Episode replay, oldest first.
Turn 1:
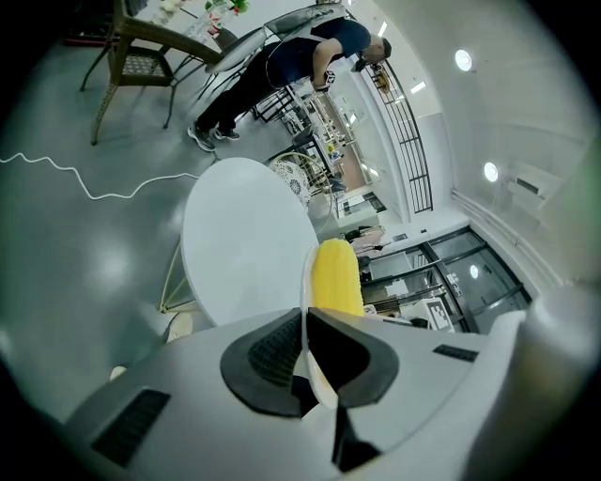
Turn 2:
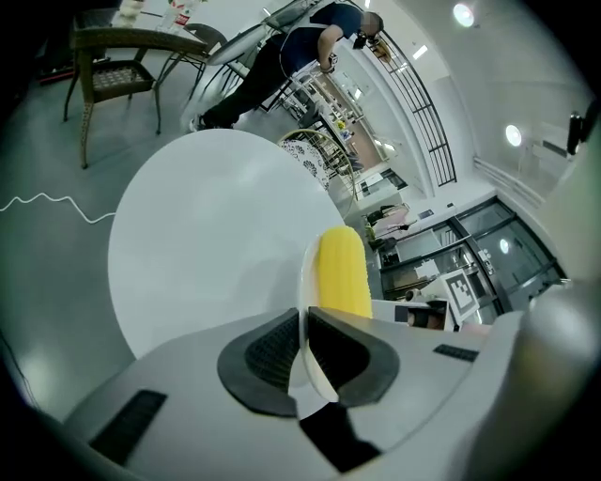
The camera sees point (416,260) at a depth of 3.35 m.
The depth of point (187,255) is 0.10 m.
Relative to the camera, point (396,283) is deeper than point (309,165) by 2.66 m.
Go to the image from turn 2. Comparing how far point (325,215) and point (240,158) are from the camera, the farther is point (325,215).
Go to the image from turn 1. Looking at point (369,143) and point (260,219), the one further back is point (369,143).
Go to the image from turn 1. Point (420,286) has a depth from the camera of 3.15 m.
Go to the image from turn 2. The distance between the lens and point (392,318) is 0.14 m.
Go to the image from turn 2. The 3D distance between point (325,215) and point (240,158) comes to 0.25 m.
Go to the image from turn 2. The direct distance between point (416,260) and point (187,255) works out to 4.67 m.
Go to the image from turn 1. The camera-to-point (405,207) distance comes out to 4.47 m.
